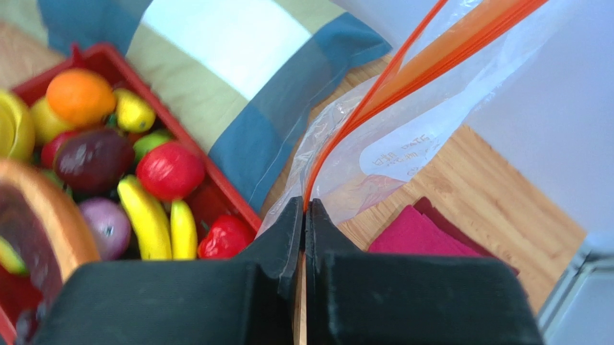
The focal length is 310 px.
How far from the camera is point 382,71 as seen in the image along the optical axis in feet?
2.031

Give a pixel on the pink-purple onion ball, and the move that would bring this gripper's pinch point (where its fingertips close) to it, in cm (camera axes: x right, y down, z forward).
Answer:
(107, 226), offset (-21.9, 4.5, 19.4)

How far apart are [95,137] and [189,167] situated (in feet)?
0.372

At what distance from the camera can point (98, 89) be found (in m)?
0.414

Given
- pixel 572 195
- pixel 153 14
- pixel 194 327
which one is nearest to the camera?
pixel 194 327

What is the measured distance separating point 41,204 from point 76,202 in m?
0.046

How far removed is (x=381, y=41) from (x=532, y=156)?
1.106 ft

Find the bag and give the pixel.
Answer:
(404, 143)

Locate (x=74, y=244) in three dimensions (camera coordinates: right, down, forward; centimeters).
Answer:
(-22.1, 7.0, 29.6)

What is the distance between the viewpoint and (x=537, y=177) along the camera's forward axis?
1.841ft

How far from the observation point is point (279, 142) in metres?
0.468

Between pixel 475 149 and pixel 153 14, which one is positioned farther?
pixel 475 149

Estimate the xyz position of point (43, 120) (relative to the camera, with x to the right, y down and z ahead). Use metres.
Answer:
(-0.364, -0.072, 0.429)

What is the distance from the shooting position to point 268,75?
0.428 m

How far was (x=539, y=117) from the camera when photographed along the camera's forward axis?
0.489 meters

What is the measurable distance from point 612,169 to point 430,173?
25.4cm

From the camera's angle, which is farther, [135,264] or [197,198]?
[197,198]

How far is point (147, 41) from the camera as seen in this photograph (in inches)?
16.95

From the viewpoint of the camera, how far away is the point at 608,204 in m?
0.500
